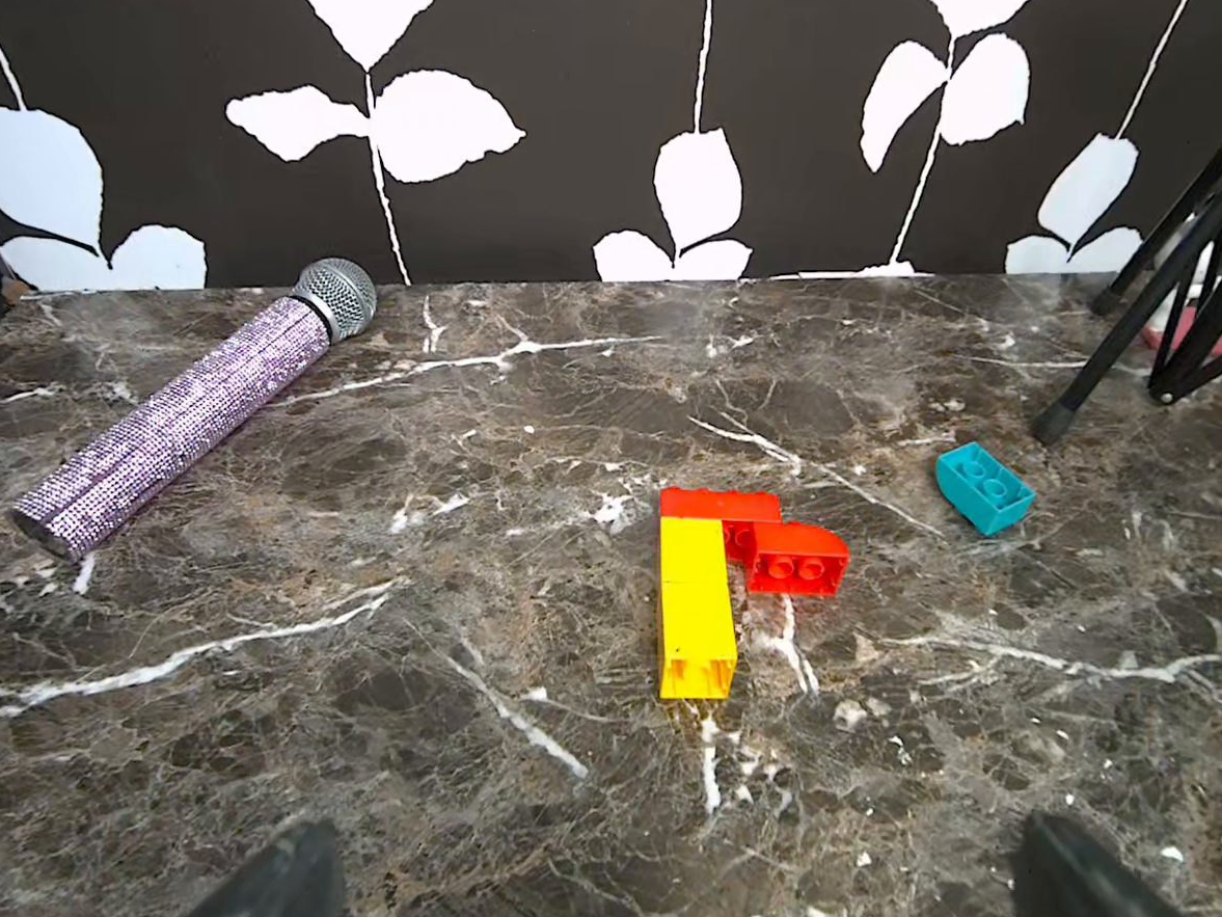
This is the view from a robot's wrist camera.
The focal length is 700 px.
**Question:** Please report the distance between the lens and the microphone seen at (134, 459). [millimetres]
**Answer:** ~353 millimetres

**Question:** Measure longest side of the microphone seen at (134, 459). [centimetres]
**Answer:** ~22.9 centimetres

